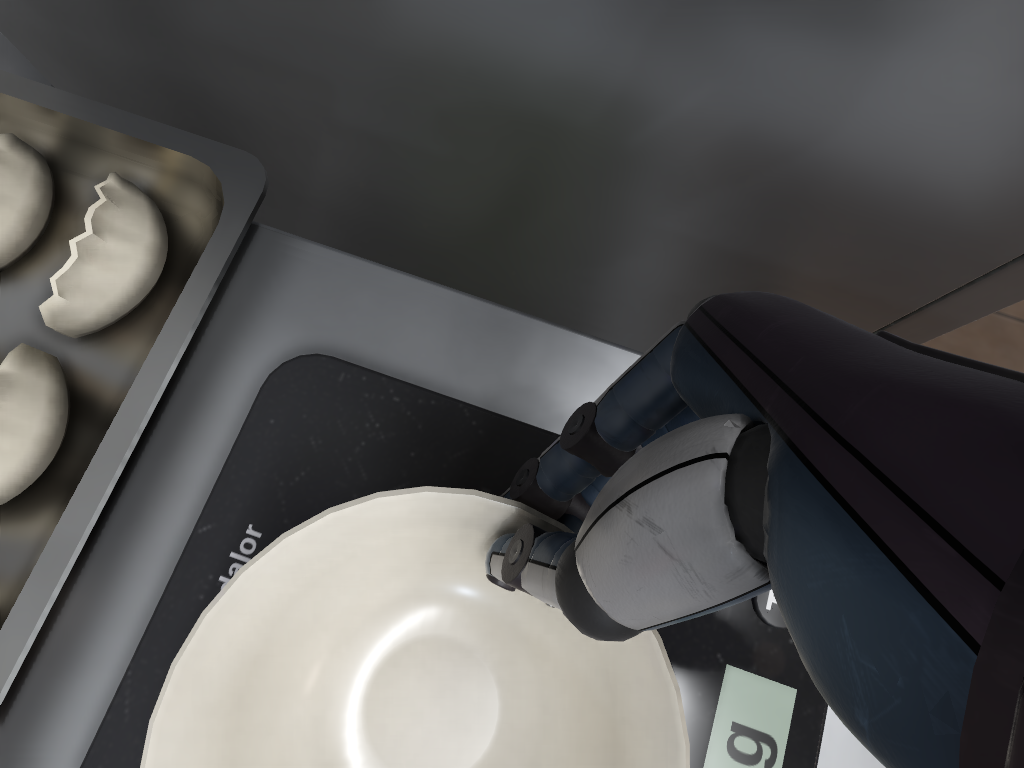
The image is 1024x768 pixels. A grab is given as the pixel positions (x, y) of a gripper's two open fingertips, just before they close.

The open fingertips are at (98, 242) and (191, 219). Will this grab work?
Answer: Yes

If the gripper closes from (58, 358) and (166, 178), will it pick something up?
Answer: No

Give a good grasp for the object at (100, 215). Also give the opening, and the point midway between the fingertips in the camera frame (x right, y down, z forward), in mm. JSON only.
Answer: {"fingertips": [[58, 259], [217, 278]], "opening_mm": 62, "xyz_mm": [-147, -45, 226]}

